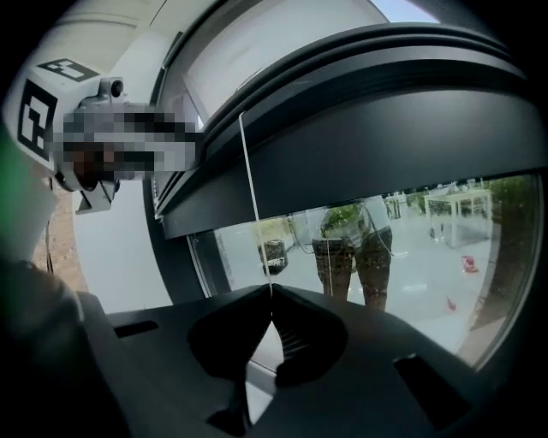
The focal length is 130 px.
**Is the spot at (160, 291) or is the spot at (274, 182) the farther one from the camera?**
spot at (160, 291)

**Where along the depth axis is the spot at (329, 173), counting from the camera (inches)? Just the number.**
3.2

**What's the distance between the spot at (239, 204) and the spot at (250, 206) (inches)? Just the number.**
0.6

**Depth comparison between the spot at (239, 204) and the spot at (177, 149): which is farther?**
spot at (239, 204)

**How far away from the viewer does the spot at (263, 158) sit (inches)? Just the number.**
4.2

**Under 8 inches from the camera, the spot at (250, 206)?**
yes

